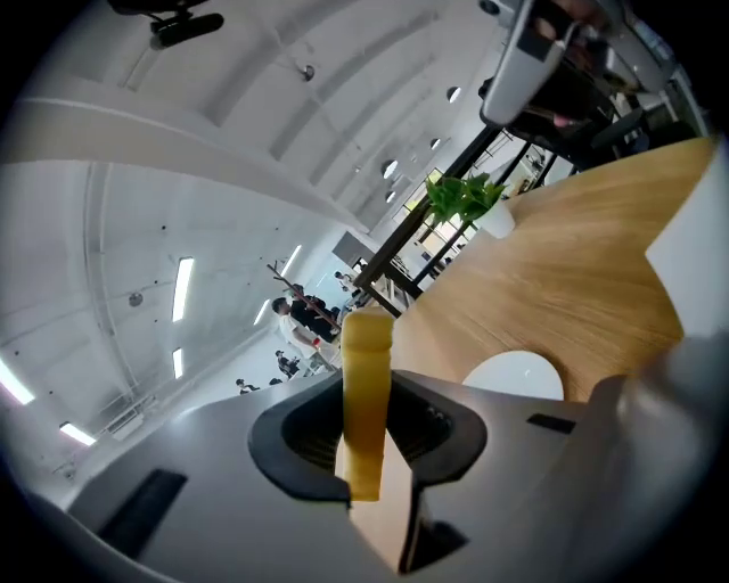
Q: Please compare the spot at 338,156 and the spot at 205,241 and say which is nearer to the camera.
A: spot at 205,241
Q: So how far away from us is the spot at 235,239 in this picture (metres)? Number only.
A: 3.28
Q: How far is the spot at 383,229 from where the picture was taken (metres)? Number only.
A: 7.05
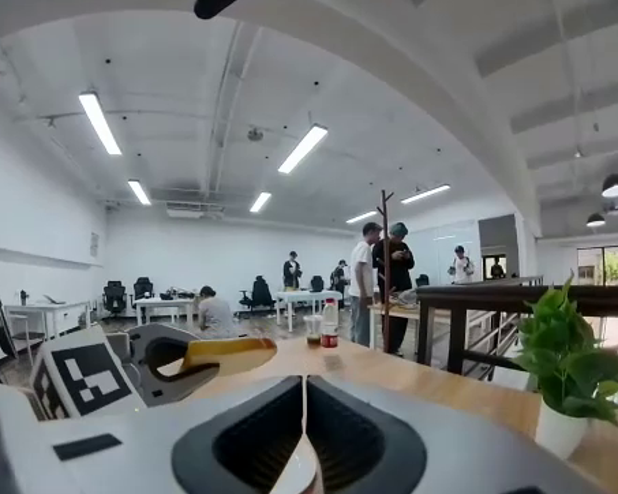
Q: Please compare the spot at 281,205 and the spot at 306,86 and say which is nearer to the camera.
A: spot at 306,86
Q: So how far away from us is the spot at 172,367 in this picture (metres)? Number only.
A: 0.55
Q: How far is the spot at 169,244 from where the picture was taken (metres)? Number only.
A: 5.16
